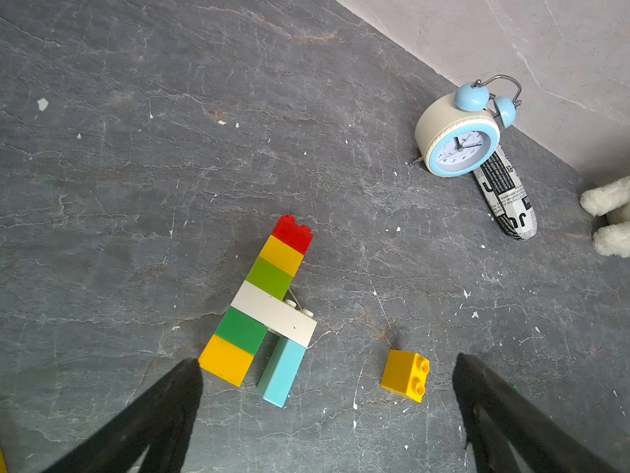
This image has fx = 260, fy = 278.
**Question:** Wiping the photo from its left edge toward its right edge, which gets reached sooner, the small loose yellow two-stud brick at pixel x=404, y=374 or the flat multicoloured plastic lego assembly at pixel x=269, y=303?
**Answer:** The flat multicoloured plastic lego assembly

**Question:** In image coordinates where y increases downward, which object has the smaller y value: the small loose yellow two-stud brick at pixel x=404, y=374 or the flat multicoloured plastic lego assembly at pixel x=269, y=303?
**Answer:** The flat multicoloured plastic lego assembly

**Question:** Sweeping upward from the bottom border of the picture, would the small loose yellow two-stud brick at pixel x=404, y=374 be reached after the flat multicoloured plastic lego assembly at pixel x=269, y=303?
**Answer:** No

